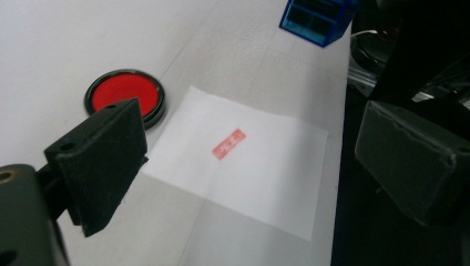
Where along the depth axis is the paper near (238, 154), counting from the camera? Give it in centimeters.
Roughly 22.0 cm.
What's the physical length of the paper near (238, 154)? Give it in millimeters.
Roughly 149 mm.
